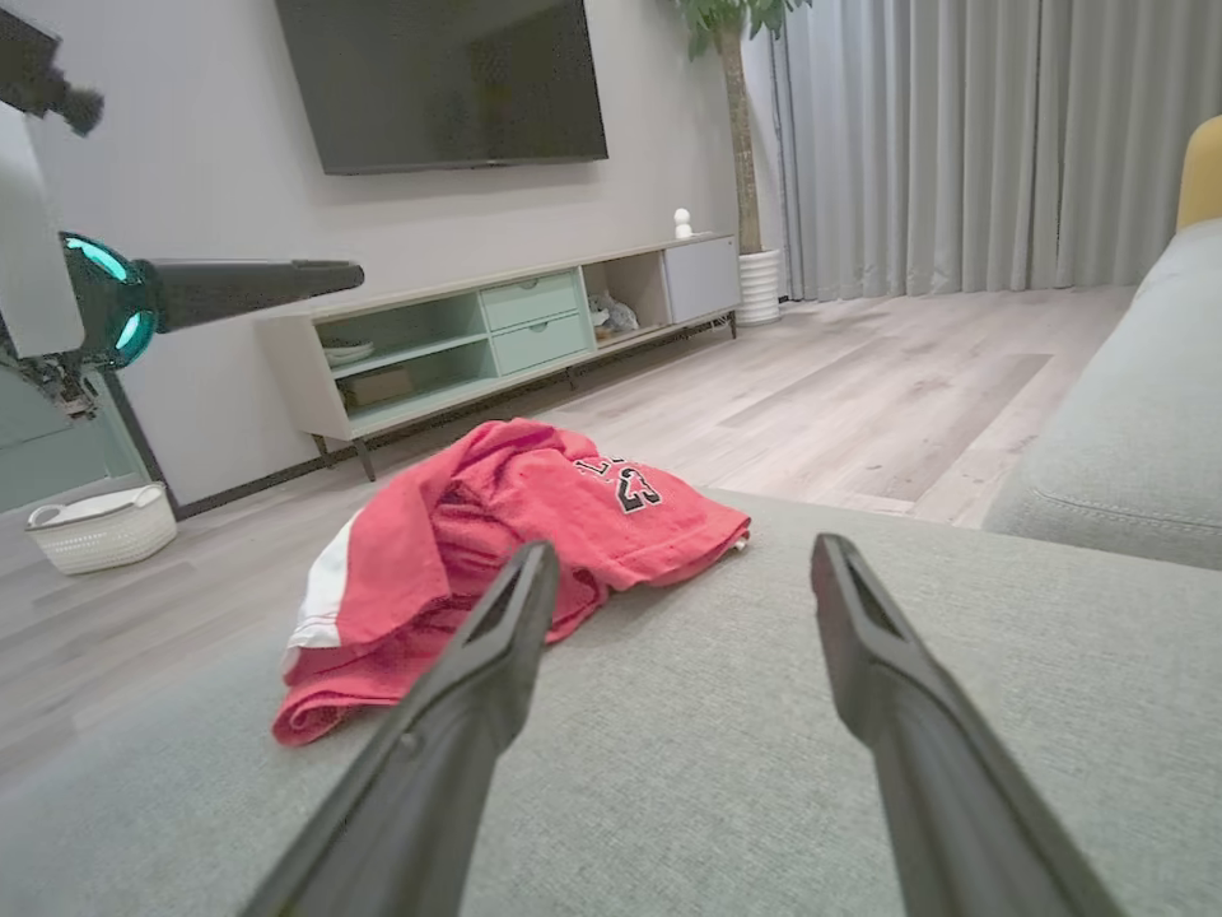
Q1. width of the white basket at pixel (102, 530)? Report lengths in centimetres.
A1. around 19.5 cm

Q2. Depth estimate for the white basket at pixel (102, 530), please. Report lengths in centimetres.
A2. around 154.4 cm

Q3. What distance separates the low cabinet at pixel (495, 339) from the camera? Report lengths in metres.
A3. around 2.142 m

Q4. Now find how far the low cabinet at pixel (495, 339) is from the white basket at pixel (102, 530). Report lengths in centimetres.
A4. around 120.6 cm

